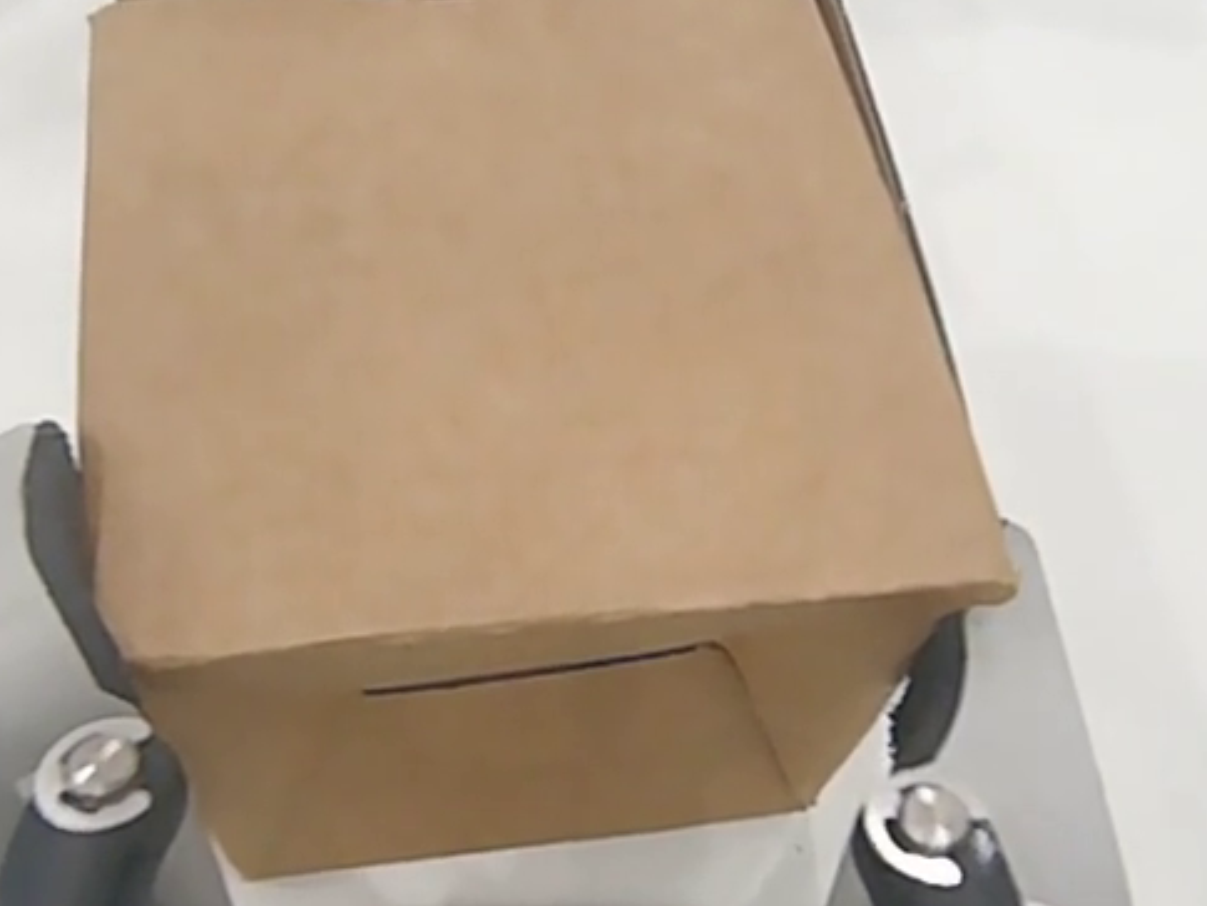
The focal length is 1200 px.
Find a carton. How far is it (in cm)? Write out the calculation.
Location: (506, 317)
Endpoints: (83, 449), (948, 346)
Span in pixels = √((948 - 83)² + (449 - 346)²) = 871 px
Real span ≈ 8.4 cm
Depth = focal length × real span / span in pixels = 1200 × 8.4 / 871 = 11.6 cm
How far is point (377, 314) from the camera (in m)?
0.12
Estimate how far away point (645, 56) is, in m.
0.13
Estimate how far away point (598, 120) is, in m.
0.13
